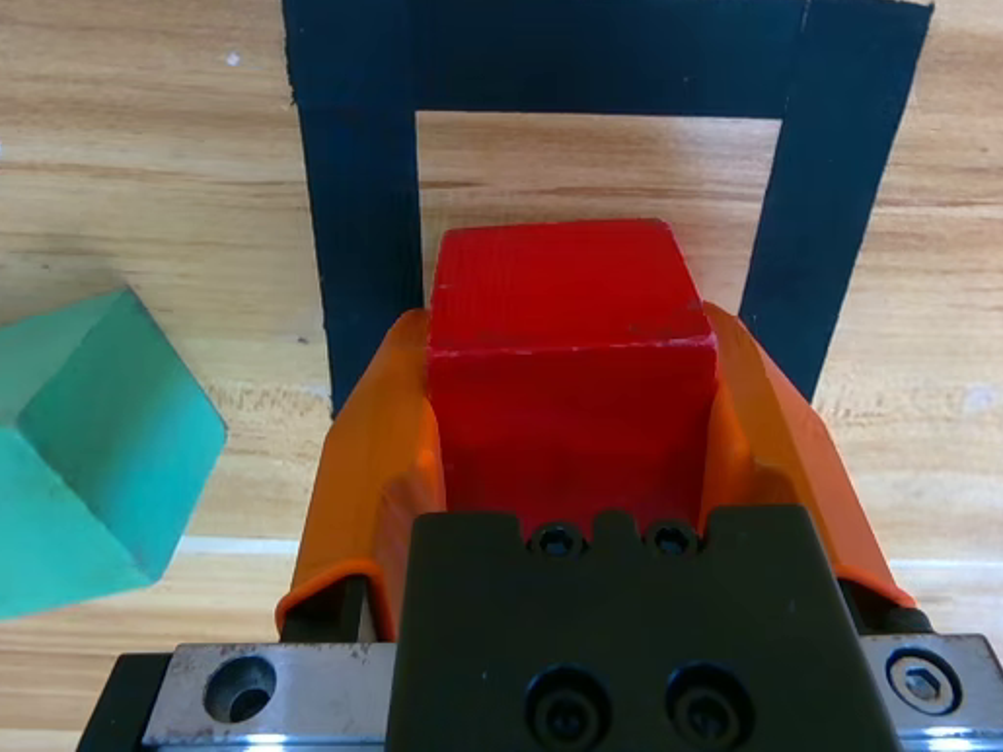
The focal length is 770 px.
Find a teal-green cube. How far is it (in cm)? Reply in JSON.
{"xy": [59, 441], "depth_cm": 12.2}
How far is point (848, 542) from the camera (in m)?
0.087
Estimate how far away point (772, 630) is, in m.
0.067
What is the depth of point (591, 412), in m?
0.109
